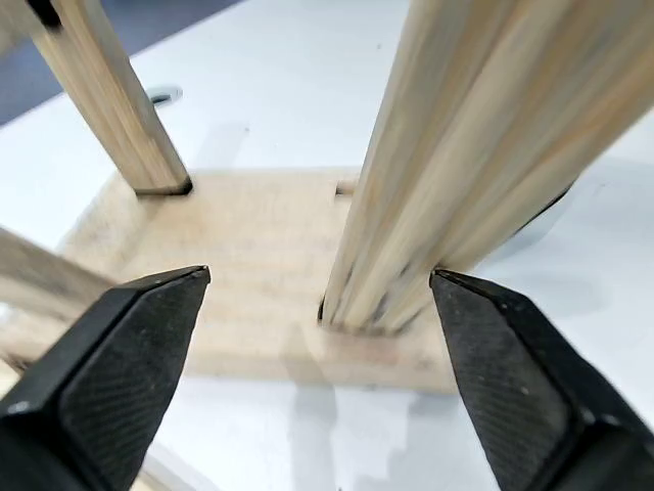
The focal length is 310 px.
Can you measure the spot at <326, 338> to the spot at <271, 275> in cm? 5.2 cm
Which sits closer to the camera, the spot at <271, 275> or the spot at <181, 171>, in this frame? the spot at <271, 275>
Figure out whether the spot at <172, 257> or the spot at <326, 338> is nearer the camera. the spot at <326, 338>
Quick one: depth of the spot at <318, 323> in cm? 16.7 cm
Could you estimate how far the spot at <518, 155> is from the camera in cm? 7.2 cm
